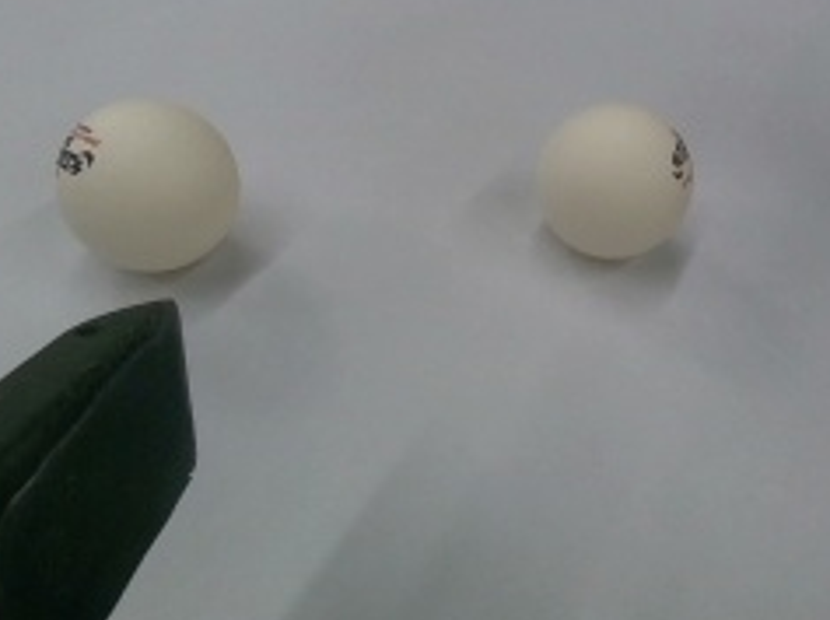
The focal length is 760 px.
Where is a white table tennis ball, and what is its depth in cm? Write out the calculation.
Position in the image: (148, 169)
Opposite edges: (148, 99), (148, 271)
Span in pixels = 271 - 99 = 172 px
True span ≈ 3.8 cm
Depth = focal length × true span / span in pixels = 760 × 3.8 / 172 = 16.8 cm
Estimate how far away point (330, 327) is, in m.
0.179
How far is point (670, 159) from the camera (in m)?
0.182
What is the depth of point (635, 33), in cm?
31.0
